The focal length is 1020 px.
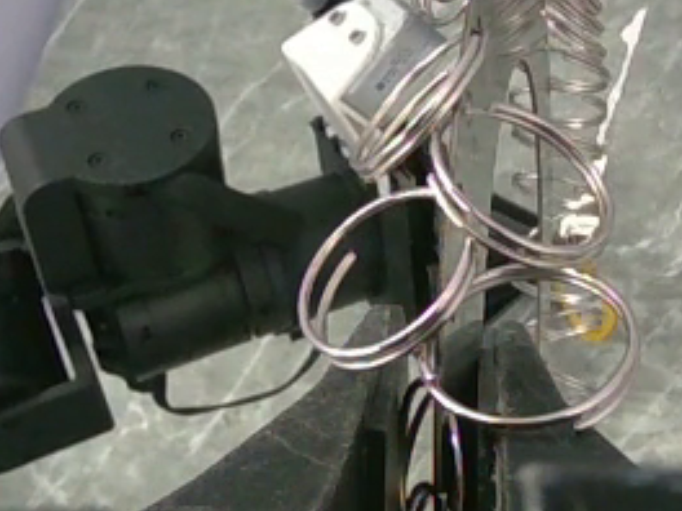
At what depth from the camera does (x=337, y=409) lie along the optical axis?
105mm

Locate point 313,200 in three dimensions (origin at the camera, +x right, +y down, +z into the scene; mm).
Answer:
(-10, -22, 410)

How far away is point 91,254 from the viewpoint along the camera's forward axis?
0.352m

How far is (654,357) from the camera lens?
1.514 ft

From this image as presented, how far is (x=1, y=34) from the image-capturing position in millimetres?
837

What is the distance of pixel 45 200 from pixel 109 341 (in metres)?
0.066

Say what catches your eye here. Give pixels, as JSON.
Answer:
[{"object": "keyring", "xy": [517, 11]}]

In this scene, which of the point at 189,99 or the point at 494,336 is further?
the point at 189,99

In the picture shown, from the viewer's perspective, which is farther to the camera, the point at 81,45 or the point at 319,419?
the point at 81,45

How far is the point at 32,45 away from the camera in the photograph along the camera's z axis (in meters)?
0.858

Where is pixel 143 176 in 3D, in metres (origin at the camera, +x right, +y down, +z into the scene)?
(-0.061, -0.025, 0.334)

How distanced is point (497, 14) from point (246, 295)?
0.261 metres

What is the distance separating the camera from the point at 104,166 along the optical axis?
33.7 centimetres

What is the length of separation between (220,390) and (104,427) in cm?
24.3

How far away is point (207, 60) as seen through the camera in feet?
2.333

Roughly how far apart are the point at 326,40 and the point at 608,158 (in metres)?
0.191

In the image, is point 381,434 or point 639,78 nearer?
point 381,434

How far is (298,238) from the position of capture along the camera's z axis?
1.296 feet
